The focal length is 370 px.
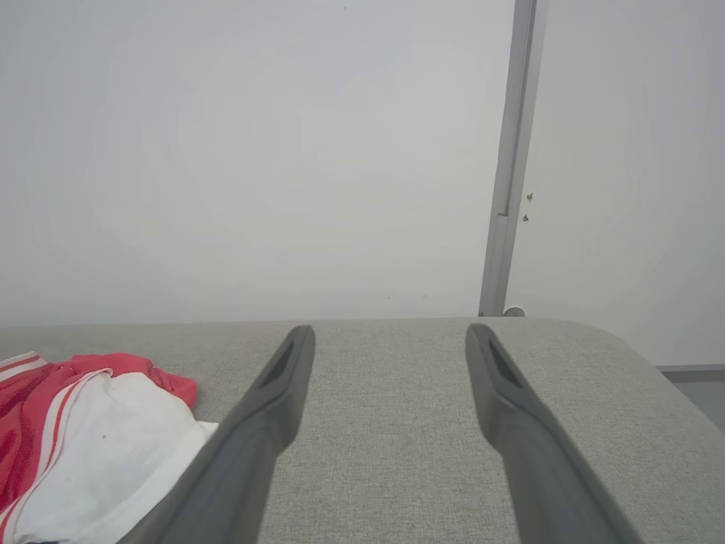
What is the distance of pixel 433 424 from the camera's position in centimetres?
31.3

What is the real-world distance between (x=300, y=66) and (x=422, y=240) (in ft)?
1.028

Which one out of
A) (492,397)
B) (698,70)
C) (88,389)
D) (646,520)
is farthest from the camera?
(698,70)

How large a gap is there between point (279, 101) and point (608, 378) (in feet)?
1.766

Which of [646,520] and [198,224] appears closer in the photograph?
[646,520]

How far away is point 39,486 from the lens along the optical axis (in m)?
0.227

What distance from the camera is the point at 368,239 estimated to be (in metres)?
0.604

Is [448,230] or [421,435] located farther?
[448,230]

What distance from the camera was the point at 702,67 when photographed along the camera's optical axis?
0.512 metres

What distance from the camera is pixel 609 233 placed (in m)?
0.622

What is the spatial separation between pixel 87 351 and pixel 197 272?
214mm

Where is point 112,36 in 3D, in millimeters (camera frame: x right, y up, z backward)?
(-335, 316, -492)

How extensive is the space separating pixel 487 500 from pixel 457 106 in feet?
1.615

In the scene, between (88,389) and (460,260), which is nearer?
(88,389)

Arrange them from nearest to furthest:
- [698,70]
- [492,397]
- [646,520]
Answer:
[492,397] → [646,520] → [698,70]

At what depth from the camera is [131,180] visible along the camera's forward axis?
0.562m

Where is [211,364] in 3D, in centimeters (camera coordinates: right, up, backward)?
(-16.1, -9.9, -39.9)

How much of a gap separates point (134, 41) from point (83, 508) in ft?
1.794

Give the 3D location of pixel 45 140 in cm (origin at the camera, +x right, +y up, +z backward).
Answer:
(-46.0, 19.1, -53.7)

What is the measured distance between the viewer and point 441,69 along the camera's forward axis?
510mm

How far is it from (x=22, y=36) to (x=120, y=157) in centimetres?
19.5

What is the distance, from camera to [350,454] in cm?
28.9

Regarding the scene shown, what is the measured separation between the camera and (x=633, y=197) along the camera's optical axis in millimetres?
597
